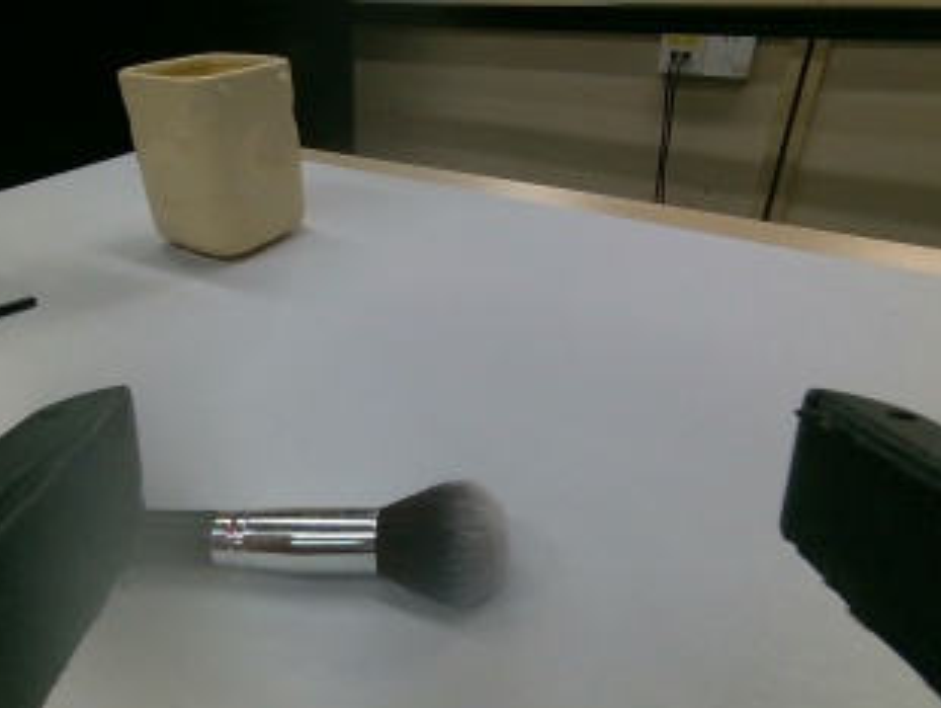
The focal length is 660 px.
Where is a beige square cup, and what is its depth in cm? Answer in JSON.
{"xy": [204, 101], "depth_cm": 36.2}
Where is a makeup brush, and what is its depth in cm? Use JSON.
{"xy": [429, 542], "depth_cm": 18.5}
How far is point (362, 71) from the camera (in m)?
1.681
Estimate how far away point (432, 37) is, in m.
1.545
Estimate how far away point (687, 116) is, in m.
1.353
